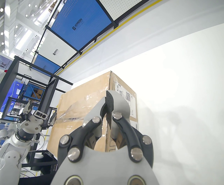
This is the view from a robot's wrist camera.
Q1. Estimate the real-world distance between pixel (198, 39) and the white counter at (174, 78). Answer in cm. Roughly is fine.
A1. About 16 cm, straight-line.

Q2. Report the depth value at pixel (54, 114). Answer in cm. Roughly is fine.
A2. 38 cm or so.

Q3. Which one's nearer, pixel (186, 166) or the white counter at (174, 78)?
A3. Pixel (186, 166), by the look of it.

Q4. What's the distance to pixel (198, 39) from the camera position? Answer in cm. Roughly is fine.
A4. Estimated at 25 cm.

